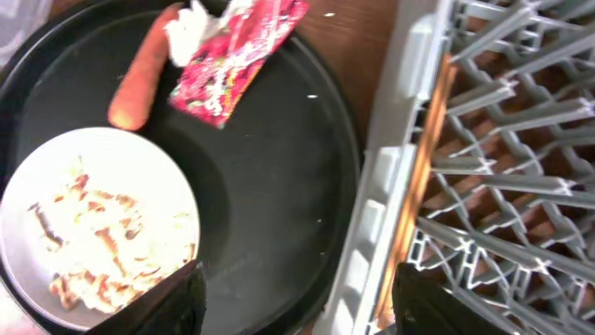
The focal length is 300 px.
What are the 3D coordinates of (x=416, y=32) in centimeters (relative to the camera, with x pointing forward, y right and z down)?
(23.0, 9.3, -10.3)

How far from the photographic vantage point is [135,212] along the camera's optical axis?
280 mm

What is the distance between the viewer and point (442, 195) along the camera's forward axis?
0.905 feet

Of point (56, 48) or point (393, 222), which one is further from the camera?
point (56, 48)

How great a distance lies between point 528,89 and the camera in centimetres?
27.3

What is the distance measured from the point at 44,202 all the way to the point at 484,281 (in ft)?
1.374

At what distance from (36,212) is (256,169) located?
0.712 feet

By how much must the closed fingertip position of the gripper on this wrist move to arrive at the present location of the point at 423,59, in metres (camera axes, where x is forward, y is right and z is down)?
(0.105, 0.086, -0.106)

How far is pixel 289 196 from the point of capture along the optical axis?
29.1cm

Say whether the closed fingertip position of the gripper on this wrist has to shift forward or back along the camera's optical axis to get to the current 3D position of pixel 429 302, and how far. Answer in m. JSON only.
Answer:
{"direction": "back", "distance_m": 0.026}

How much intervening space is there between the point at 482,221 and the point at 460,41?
165 mm

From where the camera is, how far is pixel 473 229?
0.888 ft

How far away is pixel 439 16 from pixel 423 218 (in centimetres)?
15.6

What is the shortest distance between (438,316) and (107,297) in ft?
1.035

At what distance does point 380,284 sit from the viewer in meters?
0.196

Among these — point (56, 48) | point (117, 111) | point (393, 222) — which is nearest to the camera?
point (393, 222)

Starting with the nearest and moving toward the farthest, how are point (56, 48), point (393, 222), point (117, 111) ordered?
1. point (393, 222)
2. point (117, 111)
3. point (56, 48)

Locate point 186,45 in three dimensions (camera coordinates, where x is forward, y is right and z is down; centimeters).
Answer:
(27.5, -10.0, -11.1)

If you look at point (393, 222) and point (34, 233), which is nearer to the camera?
point (393, 222)

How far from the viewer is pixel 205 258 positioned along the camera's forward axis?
294 mm

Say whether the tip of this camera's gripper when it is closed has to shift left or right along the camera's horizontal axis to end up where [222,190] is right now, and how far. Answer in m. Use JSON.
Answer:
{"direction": "left", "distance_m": 0.070}

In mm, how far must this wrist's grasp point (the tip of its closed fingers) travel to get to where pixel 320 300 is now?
199

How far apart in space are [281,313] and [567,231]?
0.272 metres

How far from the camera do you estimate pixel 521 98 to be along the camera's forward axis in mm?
276

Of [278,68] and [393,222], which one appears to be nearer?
[393,222]

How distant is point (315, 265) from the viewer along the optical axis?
0.291 m

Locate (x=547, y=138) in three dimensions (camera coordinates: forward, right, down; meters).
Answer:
(0.273, 0.231, -0.026)
